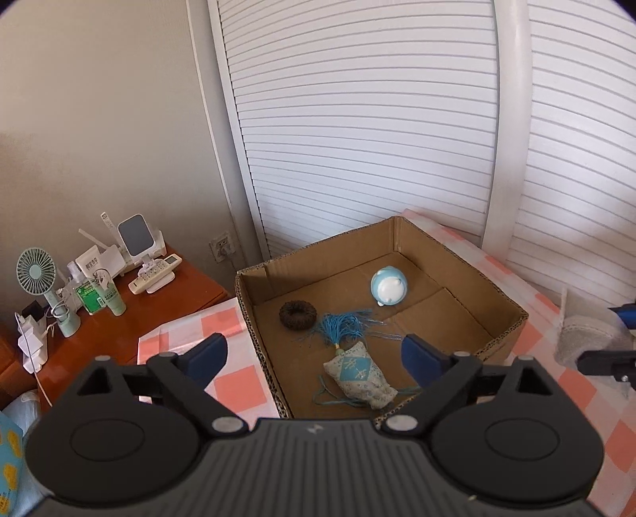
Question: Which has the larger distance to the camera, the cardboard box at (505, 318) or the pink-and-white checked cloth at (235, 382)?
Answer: pink-and-white checked cloth

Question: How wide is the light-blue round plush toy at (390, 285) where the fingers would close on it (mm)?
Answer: 46

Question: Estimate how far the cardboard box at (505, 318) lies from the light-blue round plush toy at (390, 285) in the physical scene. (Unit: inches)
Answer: 5.6

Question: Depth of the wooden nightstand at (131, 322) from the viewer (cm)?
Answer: 50.4

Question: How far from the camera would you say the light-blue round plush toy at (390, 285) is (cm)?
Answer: 34.5

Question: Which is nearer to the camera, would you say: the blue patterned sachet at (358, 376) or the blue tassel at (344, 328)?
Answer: blue patterned sachet

